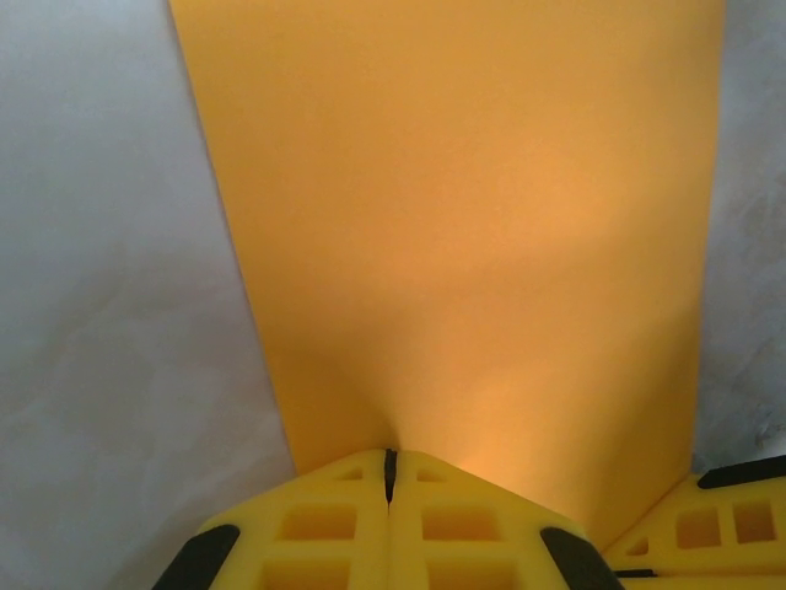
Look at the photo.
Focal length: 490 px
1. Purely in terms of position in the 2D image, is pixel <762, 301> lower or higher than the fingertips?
Pixel <762, 301> is higher in the 2D image.
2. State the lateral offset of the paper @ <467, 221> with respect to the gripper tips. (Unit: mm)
From here, 13 millimetres to the right.
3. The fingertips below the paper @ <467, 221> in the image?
Yes.
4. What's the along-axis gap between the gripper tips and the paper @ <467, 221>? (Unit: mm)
I'd say 11 millimetres.
